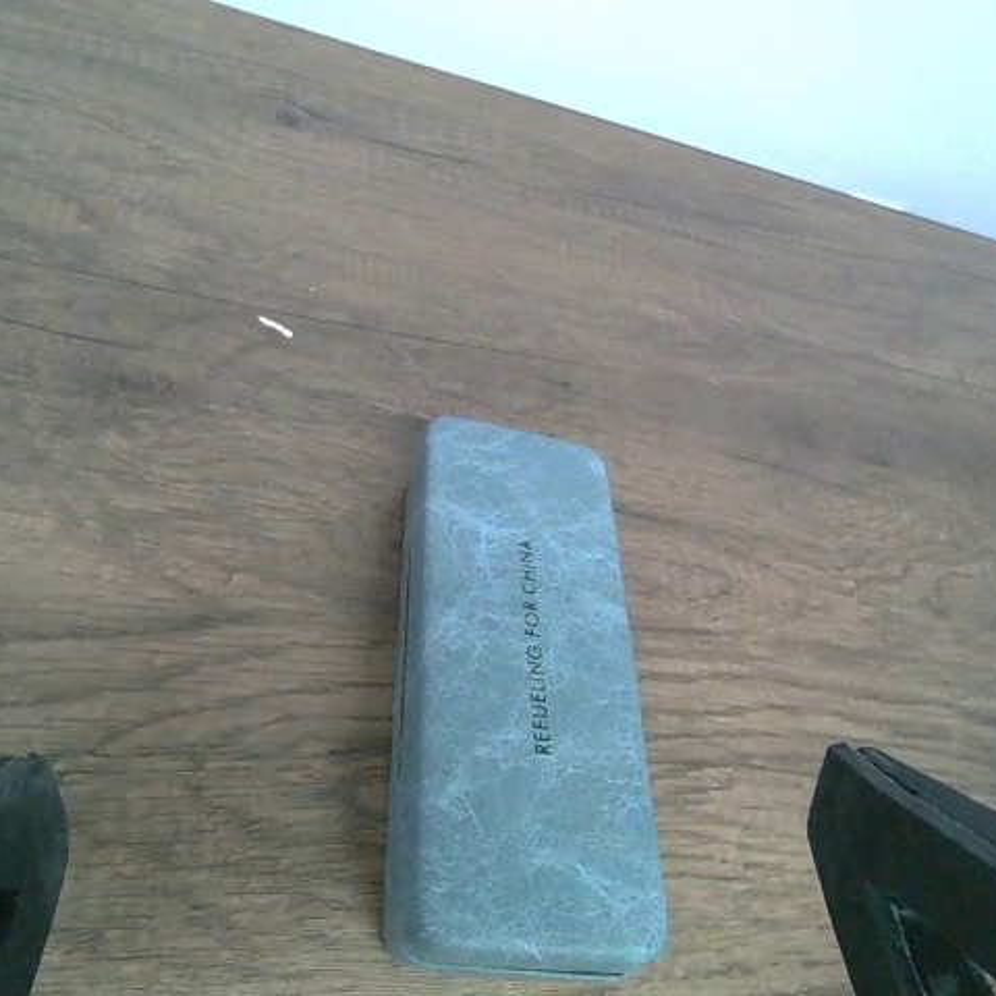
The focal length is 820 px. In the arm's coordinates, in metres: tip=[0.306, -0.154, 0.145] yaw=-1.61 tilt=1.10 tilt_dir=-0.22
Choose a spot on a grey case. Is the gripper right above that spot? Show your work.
Grey case: pixel (523, 851)
Spot straight below the gripper: (261, 956)
Error right in the picture ≈ 0.056 m
Error up in the picture ≈ 0.020 m
Picture right, in the arm's axes = (cos(yaw), sin(yaw)) = (cos(-1.61), sin(-1.61)) = (-0.039, -0.999)
Picture up, in the arm's axes = (-sin(yaw), cos(yaw)) = (0.999, -0.039)
Move = error right × picture right + error up × picture up = 0.056 × (-0.039, -0.999) + 0.020 × (0.999, -0.039) = (0.018, -0.057) m
Target = tip + move = (0.306, -0.154) + (0.018, -0.057) = (0.324, -0.211) m
Distance to move = √(0.018² + (-0.057)²) = 0.060 m
Lined up (within 0.02 m)? 0.060 ≥ 0.02, so no
